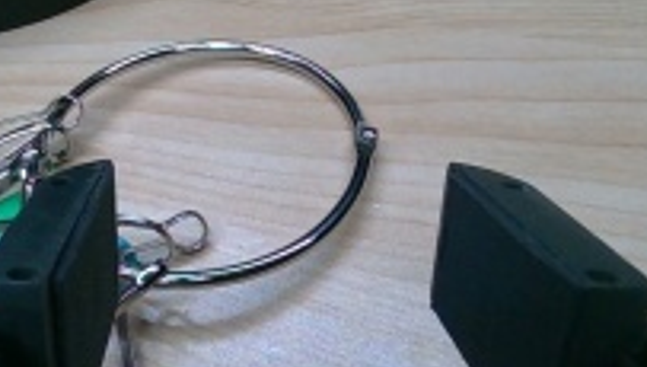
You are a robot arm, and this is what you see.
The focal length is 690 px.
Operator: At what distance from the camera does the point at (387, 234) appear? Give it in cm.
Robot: Approximately 15.8 cm.
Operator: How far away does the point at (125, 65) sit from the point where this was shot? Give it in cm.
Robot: Approximately 19.7 cm.
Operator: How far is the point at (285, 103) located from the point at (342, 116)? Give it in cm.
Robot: Approximately 1.6 cm.
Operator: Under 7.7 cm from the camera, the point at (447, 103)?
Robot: No.
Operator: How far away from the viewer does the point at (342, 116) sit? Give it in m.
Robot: Approximately 0.183 m.
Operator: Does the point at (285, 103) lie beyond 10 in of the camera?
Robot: No.
